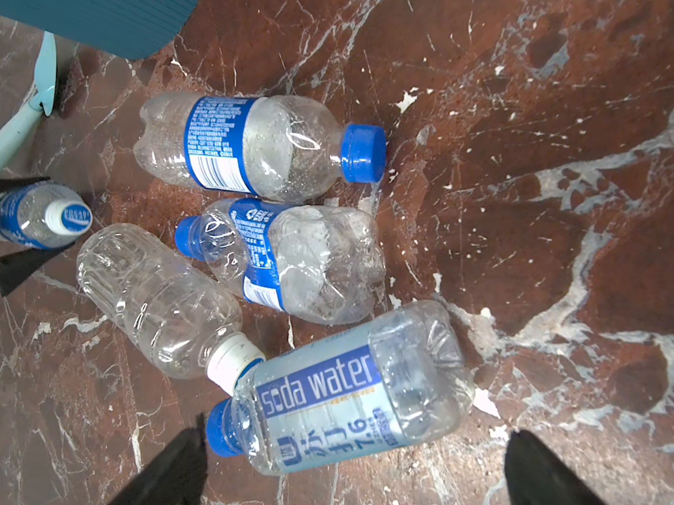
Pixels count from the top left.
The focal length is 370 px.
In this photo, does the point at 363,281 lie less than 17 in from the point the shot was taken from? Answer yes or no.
Yes.
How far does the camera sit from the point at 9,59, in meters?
0.518 m.
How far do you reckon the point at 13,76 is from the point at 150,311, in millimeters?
488 mm.
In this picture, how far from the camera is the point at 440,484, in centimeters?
20.7 cm.
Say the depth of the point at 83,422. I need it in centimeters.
40.7 cm.
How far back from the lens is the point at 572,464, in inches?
6.8 in.
